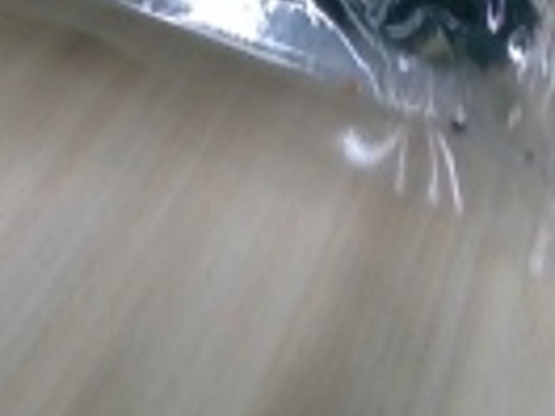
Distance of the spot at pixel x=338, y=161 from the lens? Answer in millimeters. Approx. 160mm
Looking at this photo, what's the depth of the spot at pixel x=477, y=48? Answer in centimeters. Approx. 17.0cm
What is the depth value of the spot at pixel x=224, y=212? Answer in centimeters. Approx. 15.2cm
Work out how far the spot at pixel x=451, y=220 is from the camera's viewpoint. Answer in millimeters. Approx. 158mm
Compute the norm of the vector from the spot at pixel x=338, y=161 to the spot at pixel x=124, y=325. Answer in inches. Approx. 1.9in
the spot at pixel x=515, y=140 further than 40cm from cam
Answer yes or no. No
